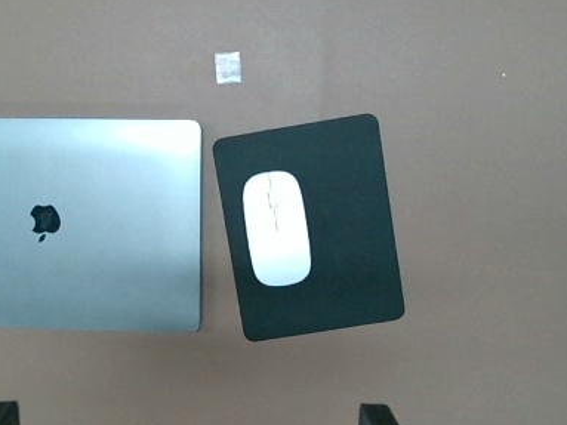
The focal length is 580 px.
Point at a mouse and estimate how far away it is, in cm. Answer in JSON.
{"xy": [273, 202], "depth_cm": 56.2}
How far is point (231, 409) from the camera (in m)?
0.587
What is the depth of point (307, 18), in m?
0.545
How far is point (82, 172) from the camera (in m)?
0.560
